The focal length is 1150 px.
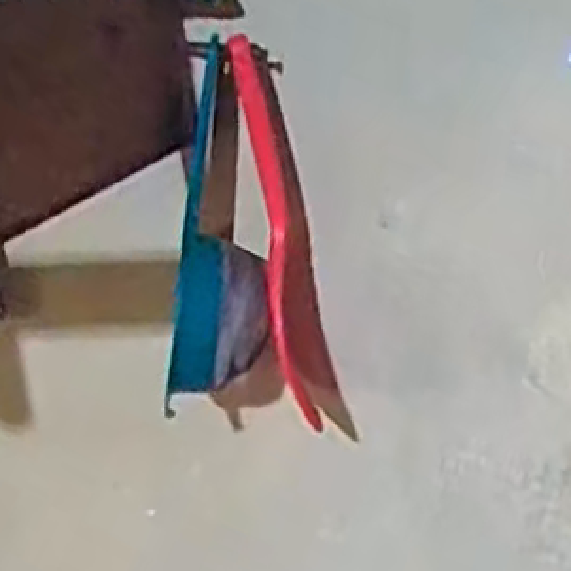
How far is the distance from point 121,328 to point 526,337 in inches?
9.26

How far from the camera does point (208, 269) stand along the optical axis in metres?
0.55

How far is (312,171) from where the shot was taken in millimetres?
599

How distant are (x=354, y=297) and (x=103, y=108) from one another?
0.596 feet

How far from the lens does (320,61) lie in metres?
0.58

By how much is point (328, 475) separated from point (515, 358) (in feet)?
0.43

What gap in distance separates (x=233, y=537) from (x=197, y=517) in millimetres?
26

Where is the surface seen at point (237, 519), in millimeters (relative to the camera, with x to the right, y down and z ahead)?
(-29, 140, 707)

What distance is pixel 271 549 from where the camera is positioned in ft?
2.31

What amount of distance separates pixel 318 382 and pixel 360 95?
157mm

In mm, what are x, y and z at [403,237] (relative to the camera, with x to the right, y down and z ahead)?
(62, -25, 601)

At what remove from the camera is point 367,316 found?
2.032 feet

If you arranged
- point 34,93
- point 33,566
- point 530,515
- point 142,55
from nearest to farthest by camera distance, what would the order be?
1. point 34,93
2. point 142,55
3. point 530,515
4. point 33,566

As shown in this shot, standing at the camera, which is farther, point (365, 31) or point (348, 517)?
point (348, 517)

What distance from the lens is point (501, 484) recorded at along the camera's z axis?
0.63 meters

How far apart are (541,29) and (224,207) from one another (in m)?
0.18

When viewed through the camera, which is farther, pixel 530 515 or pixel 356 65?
pixel 530 515

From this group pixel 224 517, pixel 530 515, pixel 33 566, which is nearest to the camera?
pixel 530 515

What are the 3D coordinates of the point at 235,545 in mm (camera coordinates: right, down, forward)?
(-31, 158, 718)

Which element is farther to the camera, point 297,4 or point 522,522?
point 522,522

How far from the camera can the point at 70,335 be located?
676 mm

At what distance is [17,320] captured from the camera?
66.4 centimetres

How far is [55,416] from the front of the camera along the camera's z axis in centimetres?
71.6
